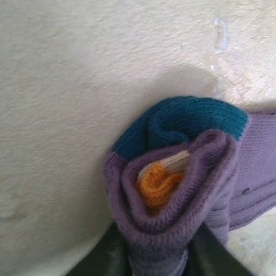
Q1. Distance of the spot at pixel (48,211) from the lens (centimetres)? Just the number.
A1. 8.2

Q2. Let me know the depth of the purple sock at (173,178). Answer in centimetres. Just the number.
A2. 7.3

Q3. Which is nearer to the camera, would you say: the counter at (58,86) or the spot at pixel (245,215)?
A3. counter at (58,86)

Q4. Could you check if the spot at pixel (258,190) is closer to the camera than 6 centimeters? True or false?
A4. False

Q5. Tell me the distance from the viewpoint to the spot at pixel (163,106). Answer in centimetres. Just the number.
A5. 8.5

